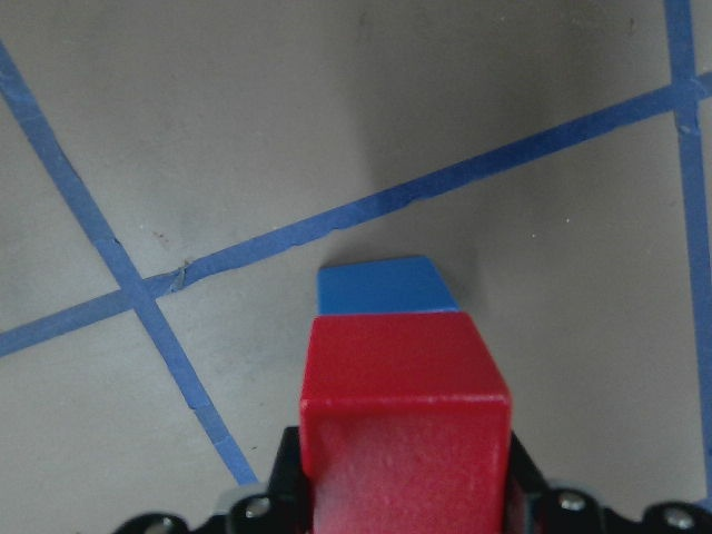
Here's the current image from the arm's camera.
distance camera the blue block @ 384,287
~20 centimeters.
camera to the red block @ 401,424 distance pls
~12 centimeters.
Q: distance between the red block @ 401,424 and the blue block @ 384,287?
~8 centimeters.
Between the surface at 78,502 and the surface at 652,171, which is further from where the shot was taken?
The surface at 78,502.
Give me the depth of the surface at 22,75.
~18 centimeters.
